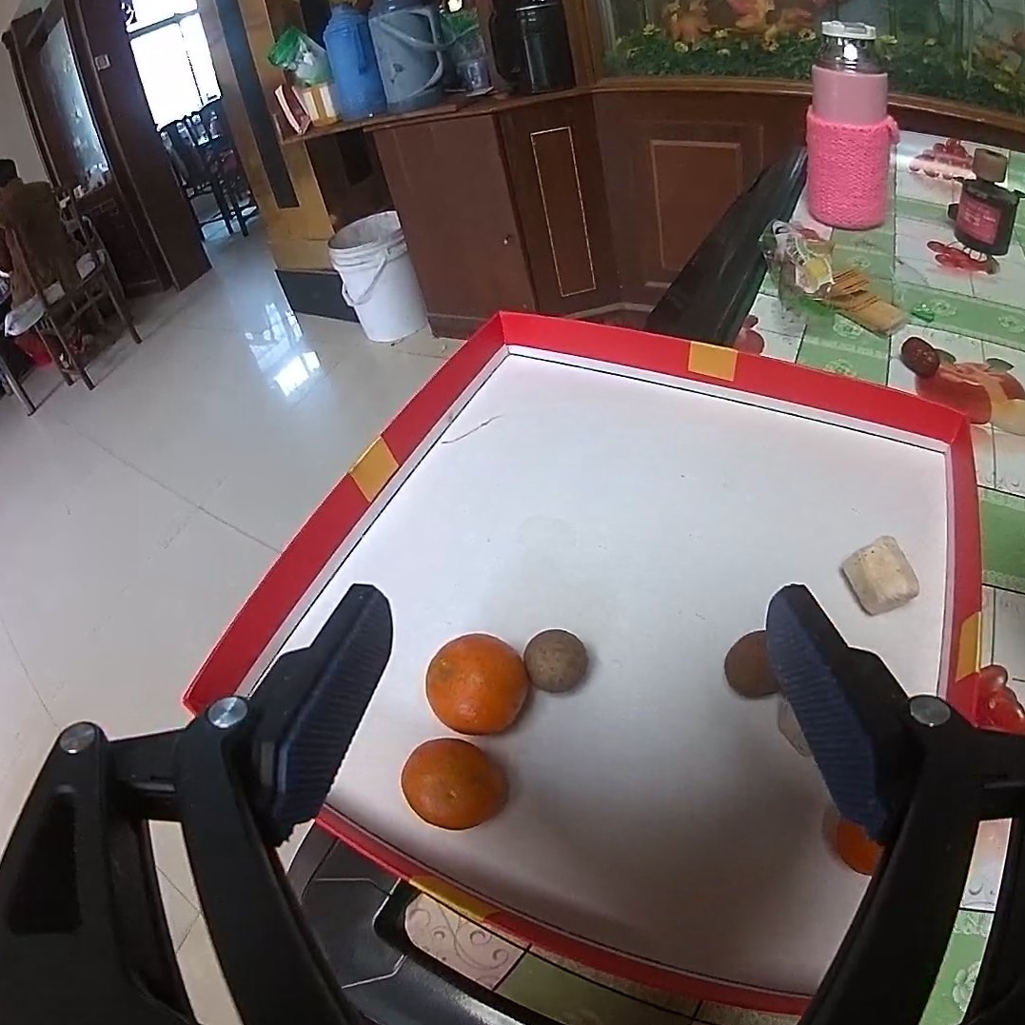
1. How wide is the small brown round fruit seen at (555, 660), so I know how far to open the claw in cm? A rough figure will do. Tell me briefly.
Just about 2 cm.
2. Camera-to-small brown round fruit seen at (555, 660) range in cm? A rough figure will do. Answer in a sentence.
It's roughly 18 cm from the lens.
